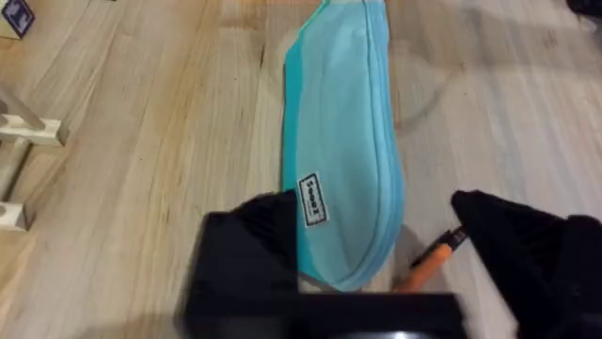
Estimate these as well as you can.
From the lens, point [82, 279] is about 22.7 cm away.
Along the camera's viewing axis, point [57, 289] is 22.3 cm out.
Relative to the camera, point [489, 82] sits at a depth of 35.9 cm.
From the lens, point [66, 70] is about 29.4 cm away.
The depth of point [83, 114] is 27.8 cm.
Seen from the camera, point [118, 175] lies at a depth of 26.1 cm.
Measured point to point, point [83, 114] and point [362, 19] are 23.3 cm apart.
